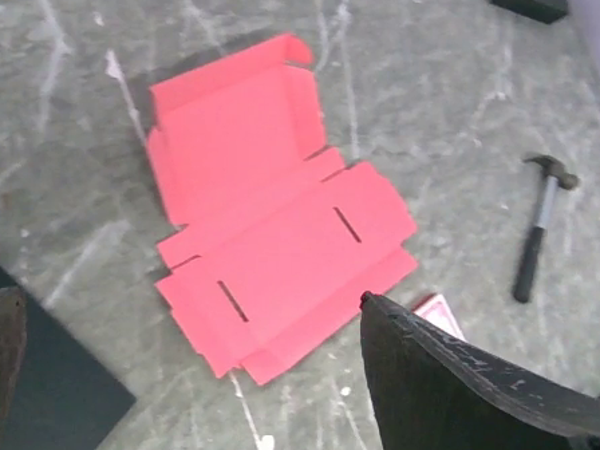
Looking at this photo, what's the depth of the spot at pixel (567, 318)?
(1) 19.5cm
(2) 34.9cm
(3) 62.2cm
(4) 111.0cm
3
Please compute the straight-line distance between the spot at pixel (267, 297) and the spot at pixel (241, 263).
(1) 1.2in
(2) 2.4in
1
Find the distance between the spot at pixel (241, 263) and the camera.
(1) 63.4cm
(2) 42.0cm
2
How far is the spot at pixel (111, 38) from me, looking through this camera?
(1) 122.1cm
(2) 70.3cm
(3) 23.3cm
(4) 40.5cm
4
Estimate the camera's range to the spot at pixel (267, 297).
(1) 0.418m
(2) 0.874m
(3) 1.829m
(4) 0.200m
1
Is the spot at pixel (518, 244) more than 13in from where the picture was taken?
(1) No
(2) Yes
2
